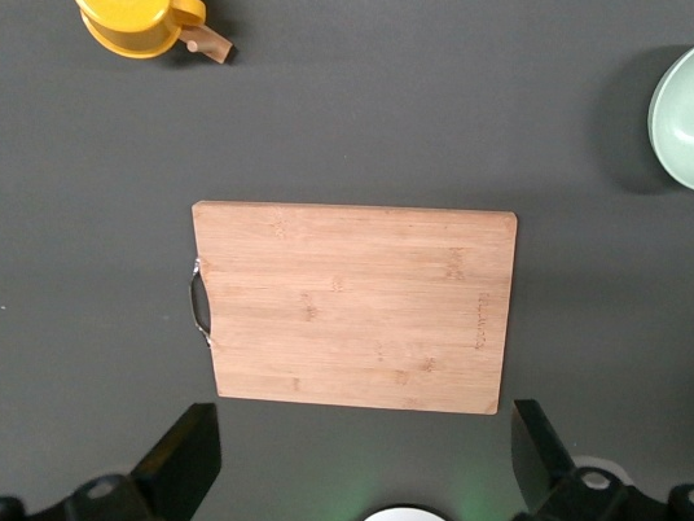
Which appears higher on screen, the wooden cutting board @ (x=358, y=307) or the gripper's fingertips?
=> the wooden cutting board @ (x=358, y=307)
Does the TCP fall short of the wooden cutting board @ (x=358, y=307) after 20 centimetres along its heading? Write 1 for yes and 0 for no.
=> 1
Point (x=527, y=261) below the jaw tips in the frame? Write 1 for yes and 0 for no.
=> 0
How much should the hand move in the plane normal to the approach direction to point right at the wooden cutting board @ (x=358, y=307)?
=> 3 centimetres left, 4 centimetres down
